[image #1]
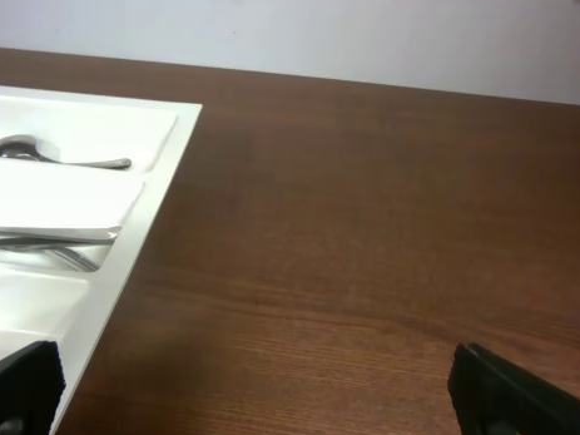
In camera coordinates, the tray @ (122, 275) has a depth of 22.5 cm.
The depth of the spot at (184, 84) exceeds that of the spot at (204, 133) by 8.8 cm.
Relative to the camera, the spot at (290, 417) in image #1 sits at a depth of 23.1 cm.
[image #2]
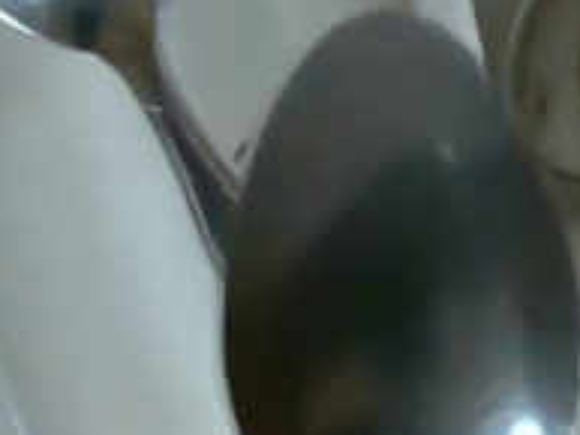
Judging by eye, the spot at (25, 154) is 14.7 cm from the camera.
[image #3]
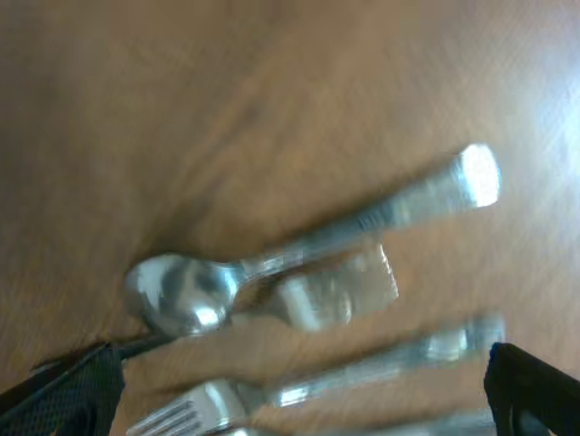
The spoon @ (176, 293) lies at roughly 20.0 cm from the camera.
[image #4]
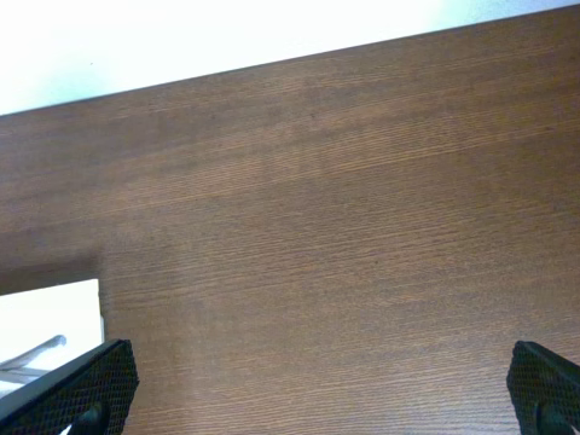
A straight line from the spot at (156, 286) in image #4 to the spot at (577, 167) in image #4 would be 44.1 cm long.
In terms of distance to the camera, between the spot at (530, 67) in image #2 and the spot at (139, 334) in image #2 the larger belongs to the spot at (139, 334) in image #2.
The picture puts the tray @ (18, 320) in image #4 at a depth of 40.9 cm.
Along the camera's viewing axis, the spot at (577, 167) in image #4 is 37.0 cm out.
